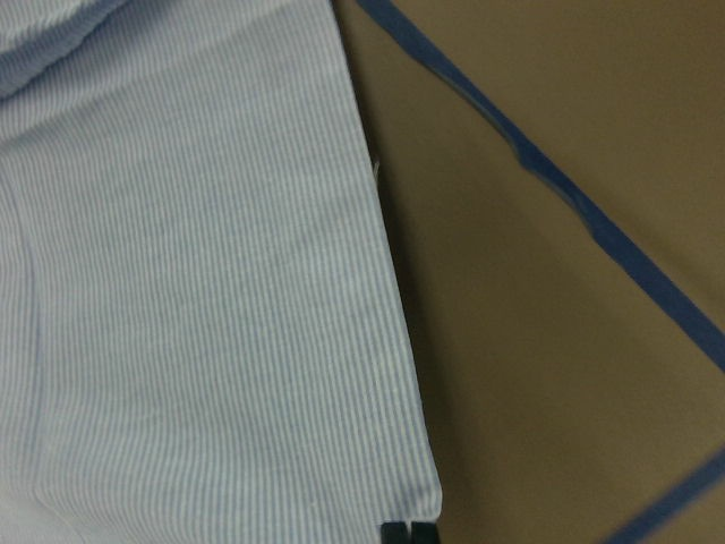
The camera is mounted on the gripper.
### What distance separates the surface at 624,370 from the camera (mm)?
Roughly 207mm.

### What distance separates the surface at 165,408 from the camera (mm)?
Roughly 223mm.

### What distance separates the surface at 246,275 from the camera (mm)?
Roughly 221mm.

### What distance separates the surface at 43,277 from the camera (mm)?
Roughly 240mm.

